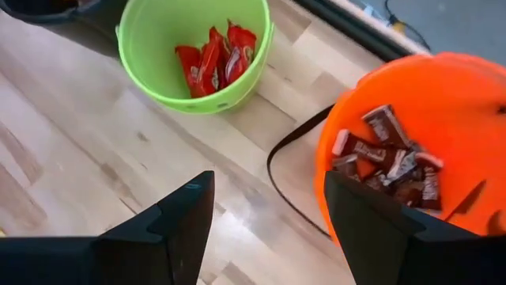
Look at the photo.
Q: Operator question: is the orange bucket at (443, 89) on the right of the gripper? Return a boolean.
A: True
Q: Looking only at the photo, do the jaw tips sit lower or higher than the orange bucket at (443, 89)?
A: In the photo, the jaw tips appear lower than the orange bucket at (443, 89).
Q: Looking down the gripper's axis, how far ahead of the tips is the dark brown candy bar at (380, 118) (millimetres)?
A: 187mm from the fingertips.
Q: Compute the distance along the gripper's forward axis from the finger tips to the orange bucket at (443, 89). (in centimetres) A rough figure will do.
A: Looks like 13cm.
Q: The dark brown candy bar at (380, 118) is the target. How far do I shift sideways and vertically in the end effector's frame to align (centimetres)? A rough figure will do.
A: Move the gripper 14cm to the right and 2cm down.
